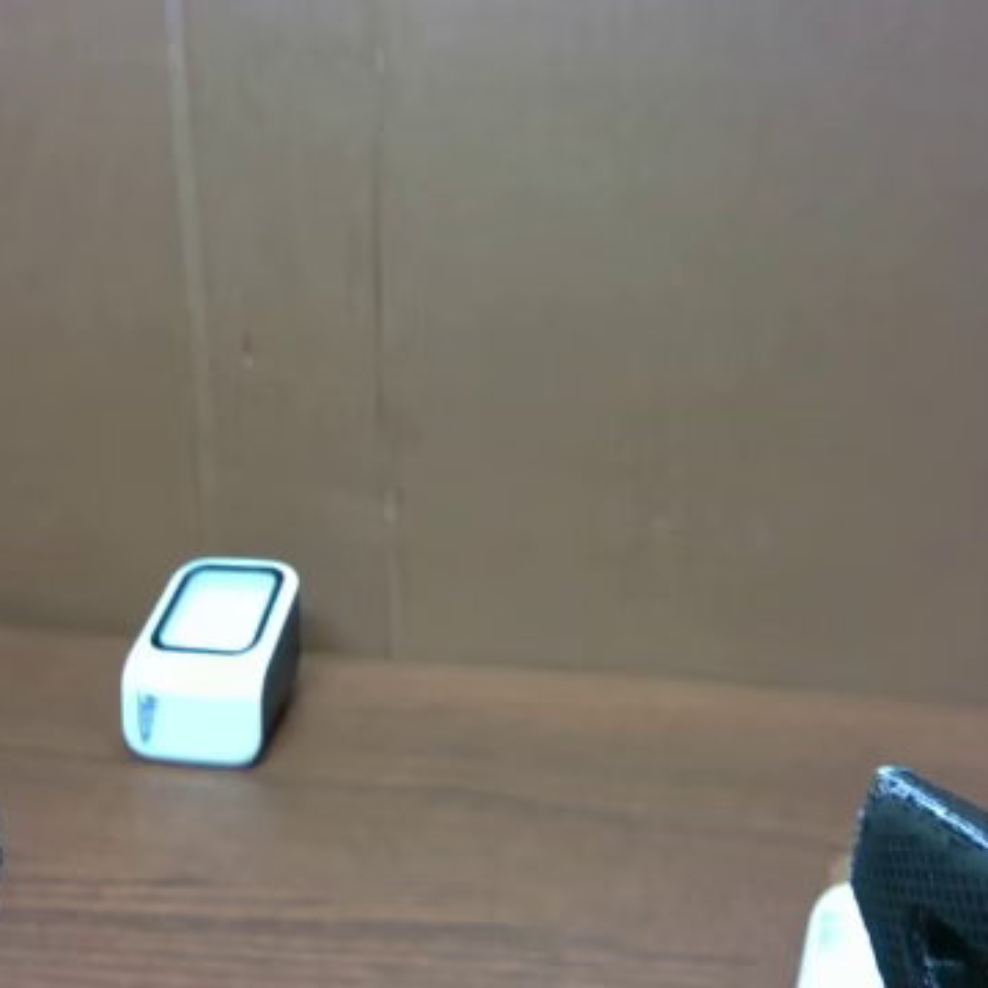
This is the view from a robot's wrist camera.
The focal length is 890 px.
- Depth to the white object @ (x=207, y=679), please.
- 53.7 cm
